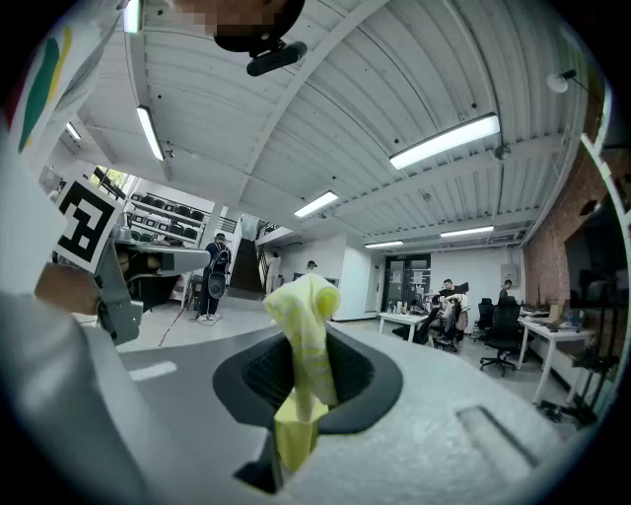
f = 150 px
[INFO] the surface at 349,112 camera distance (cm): 126.4
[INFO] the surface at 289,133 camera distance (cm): 167.0
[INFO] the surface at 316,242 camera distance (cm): 553.4
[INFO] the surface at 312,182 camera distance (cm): 265.9
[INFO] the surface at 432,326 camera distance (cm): 247.1
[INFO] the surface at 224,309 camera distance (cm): 320.6
